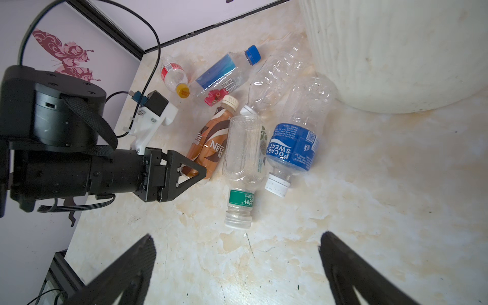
Robot, how far forward along the tool axis is the blue-label bottle seen at (292,148) from your fingertips? A rough figure will do. Use a full sentence.
Answer: Along the tool axis, the blue-label bottle seen at (292,148) sits beyond the tool tip by 14cm.
Is the pointing axis of your fingers within 4cm of the blue-label bottle seen at (292,148)?
Answer: no
